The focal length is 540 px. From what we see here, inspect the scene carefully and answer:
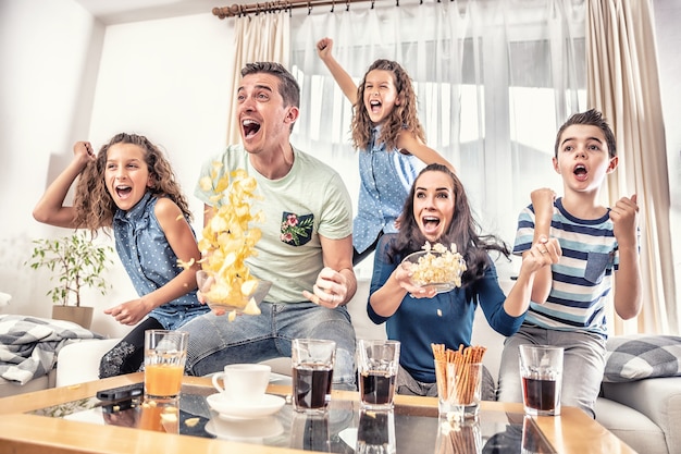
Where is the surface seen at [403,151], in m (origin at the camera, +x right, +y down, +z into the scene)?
(0.29, -0.35, 2.54)

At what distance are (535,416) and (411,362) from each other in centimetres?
81

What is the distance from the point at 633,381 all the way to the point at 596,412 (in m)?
0.21

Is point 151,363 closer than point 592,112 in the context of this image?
Yes

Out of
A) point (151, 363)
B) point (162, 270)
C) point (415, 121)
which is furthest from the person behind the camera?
point (415, 121)

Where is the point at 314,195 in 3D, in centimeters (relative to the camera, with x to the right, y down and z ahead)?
(-10, -12, 207)

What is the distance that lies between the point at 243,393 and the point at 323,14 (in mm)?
2510

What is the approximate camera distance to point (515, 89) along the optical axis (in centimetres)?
269

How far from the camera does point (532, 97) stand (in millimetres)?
2670

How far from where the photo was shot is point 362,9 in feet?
9.68

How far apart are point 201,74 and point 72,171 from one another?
102cm

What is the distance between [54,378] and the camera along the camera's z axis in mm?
2123

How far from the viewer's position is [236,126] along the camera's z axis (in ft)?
9.61

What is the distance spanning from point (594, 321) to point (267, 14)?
2.31m

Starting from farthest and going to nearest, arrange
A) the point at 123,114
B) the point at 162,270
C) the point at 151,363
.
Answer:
the point at 123,114 → the point at 162,270 → the point at 151,363

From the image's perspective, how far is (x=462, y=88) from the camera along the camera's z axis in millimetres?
2738

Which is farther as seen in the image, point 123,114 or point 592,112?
point 123,114

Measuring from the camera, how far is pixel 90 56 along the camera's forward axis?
3.31m

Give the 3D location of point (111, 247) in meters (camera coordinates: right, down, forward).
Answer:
(-1.27, 0.11, 3.01)

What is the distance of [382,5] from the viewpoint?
2932 mm

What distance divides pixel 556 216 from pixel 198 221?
6.16 feet

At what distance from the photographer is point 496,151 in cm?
265
